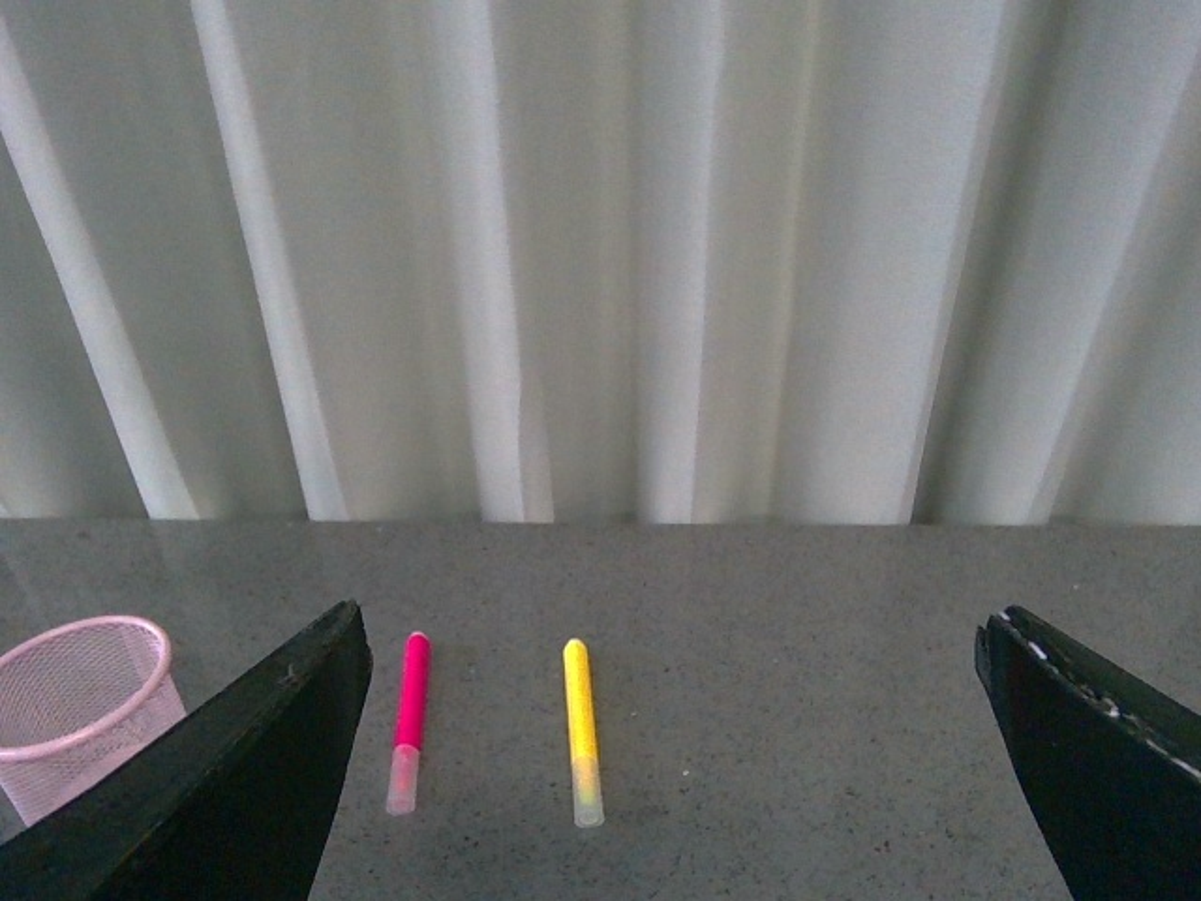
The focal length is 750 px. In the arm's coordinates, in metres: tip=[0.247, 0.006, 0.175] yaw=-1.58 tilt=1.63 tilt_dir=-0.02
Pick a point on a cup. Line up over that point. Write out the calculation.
Cup: at (85, 704)
Spot straight below the gripper: below the picture
Error right in the picture ≈ -0.290 m
Error up in the picture ≈ 0.215 m
Picture right, in the arm's axes = (cos(yaw), sin(yaw)) = (cos(-1.58), sin(-1.58)) = (-0.009, -1.000)
Picture up, in the arm's axes = (-sin(yaw), cos(yaw)) = (1.000, -0.009)
Move = error right × picture right + error up × picture up = -0.290 × (-0.009, -1.000) + 0.215 × (1.000, -0.009) = (0.218, 0.288) m
Target = tip + move = (0.247, 0.006) + (0.218, 0.288) = (0.465, 0.294) m
Distance to move = √(0.218² + 0.288²) = 0.361 m
Lined up before the move (within 0.02 m)? 0.361 ≥ 0.02, so no
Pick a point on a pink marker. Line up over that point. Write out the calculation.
Pink marker: at (406, 723)
Spot straight below the gripper: below the picture
Error right in the picture ≈ -0.131 m
Error up in the picture ≈ 0.246 m
Picture right, in the arm's axes = (cos(yaw), sin(yaw)) = (cos(-1.58), sin(-1.58)) = (-0.009, -1.000)
Picture up, in the arm's axes = (-sin(yaw), cos(yaw)) = (1.000, -0.009)
Move = error right × picture right + error up × picture up = -0.131 × (-0.009, -1.000) + 0.246 × (1.000, -0.009) = (0.247, 0.129) m
Target = tip + move = (0.247, 0.006) + (0.247, 0.129) = (0.494, 0.135) m
Distance to move = √(0.247² + 0.129²) = 0.279 m
Lined up before the move (within 0.02 m)? 0.279 ≥ 0.02, so no
